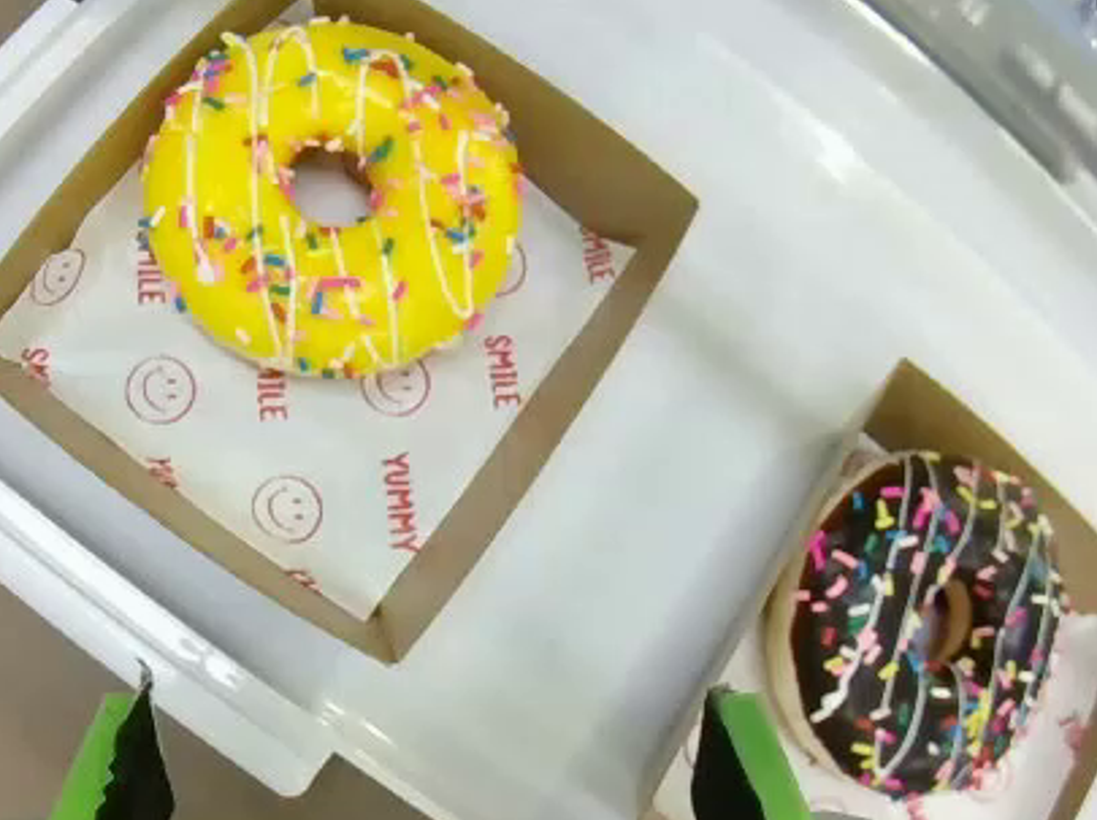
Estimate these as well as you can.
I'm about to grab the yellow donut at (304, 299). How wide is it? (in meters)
0.090 meters

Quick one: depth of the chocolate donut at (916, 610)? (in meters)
0.220 meters

